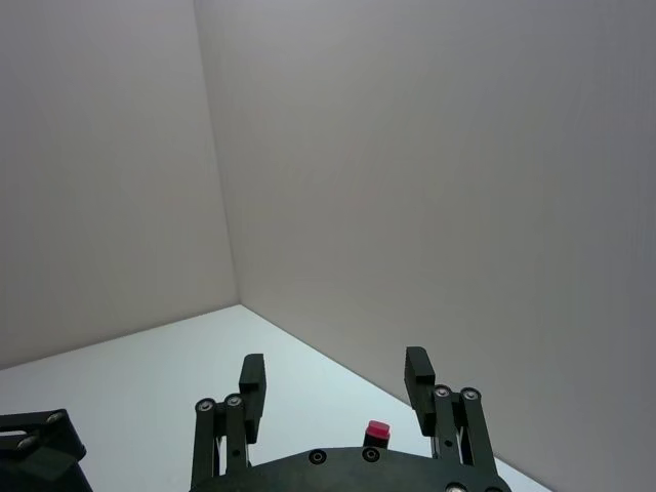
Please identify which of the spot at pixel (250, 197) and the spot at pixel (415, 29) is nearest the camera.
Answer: spot at pixel (415, 29)
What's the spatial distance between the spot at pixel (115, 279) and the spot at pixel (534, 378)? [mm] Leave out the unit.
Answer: 768
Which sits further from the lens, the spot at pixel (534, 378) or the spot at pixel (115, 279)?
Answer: spot at pixel (115, 279)
